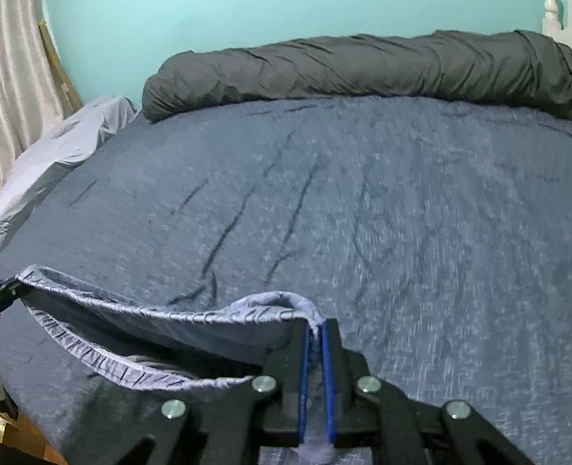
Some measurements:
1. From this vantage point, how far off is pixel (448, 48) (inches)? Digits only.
28.0
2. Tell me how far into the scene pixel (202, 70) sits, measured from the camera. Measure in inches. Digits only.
38.7
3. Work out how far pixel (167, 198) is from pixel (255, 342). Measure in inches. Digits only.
22.4
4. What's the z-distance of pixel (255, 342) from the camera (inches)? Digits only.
5.2
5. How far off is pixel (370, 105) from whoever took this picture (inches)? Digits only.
31.5
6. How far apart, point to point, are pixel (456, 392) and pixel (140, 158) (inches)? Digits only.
39.7
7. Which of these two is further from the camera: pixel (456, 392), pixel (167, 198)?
pixel (167, 198)
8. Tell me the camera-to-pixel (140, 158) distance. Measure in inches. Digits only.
33.8
